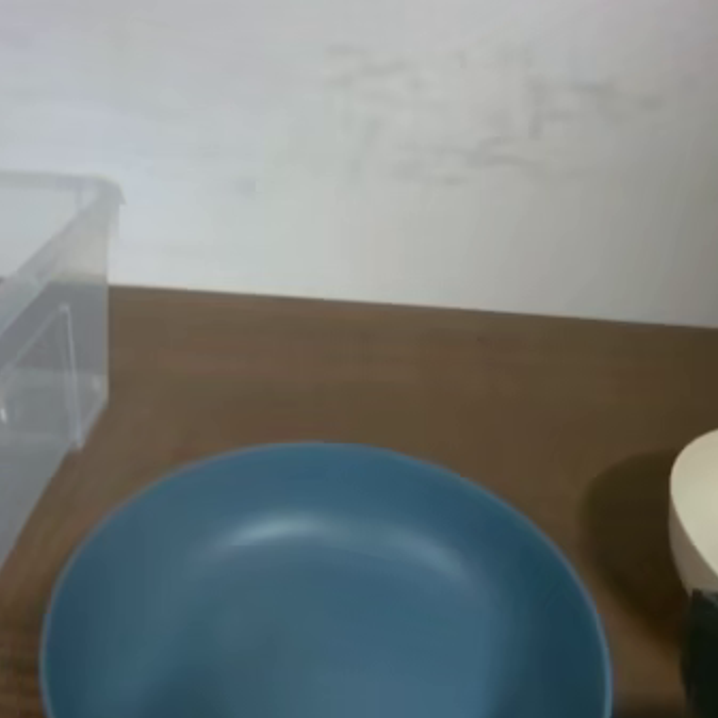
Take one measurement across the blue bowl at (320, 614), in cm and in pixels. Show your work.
Real size ≈ 20.3 cm
Edge pixels: (50, 605), (591, 605)
Apparent size = 591 - 50 = 541 px
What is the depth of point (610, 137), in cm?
55.2
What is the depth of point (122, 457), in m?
0.41
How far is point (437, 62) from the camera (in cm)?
53.2
